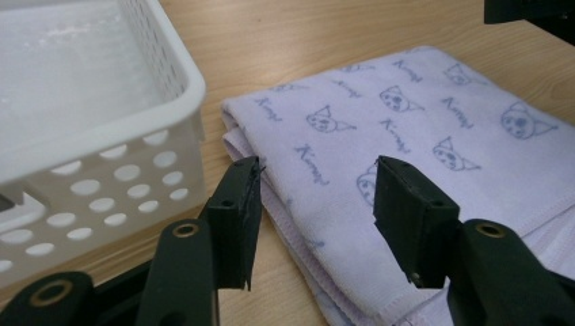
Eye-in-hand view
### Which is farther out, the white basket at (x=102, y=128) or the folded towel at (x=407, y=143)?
The folded towel

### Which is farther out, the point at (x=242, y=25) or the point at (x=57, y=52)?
The point at (x=242, y=25)

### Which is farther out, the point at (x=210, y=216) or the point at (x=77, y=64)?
The point at (x=77, y=64)

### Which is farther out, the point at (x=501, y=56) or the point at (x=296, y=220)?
The point at (x=501, y=56)

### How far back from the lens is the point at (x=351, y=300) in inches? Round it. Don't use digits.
Five inches

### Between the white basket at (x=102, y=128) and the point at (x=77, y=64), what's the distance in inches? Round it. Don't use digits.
Seven inches

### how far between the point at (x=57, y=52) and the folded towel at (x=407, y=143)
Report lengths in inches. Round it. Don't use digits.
Eleven inches

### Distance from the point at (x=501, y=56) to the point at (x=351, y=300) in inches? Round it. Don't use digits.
Twelve inches

